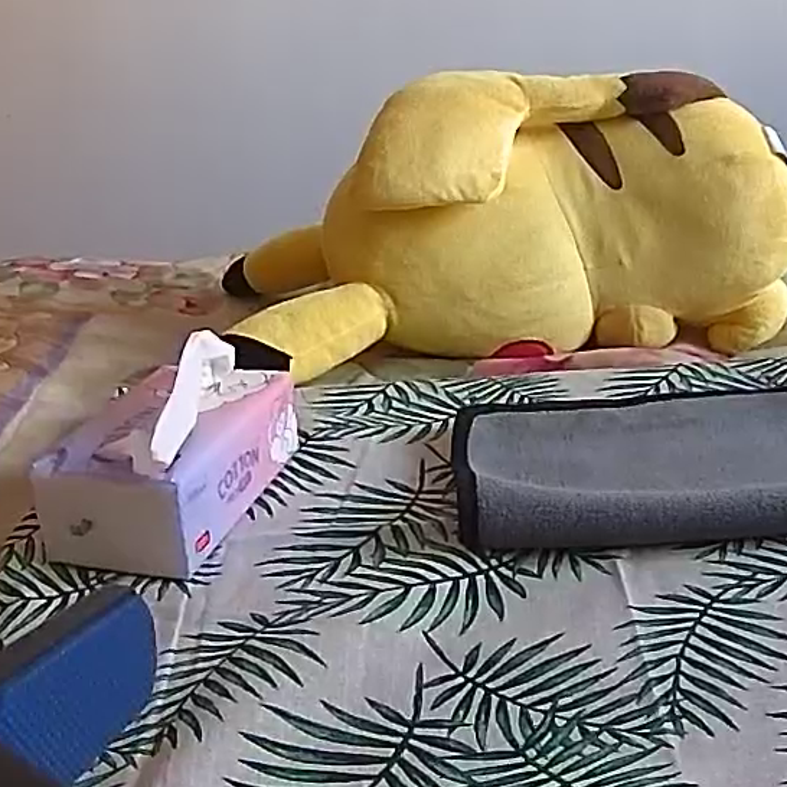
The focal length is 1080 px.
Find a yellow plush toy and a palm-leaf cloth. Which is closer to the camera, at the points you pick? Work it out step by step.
Yellow plush toy: at (557, 229), depth ~ 79.9 cm
Palm-leaf cloth: at (499, 705), depth ~ 38.7 cm
Compare the depths: 38.7 < 79.9
Closer: palm-leaf cloth
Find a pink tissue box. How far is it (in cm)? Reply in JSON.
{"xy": [185, 476], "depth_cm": 47.3}
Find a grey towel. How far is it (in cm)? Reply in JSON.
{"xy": [722, 467], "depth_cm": 55.0}
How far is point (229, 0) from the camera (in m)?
1.697
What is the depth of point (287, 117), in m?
1.768
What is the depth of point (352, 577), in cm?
47.5
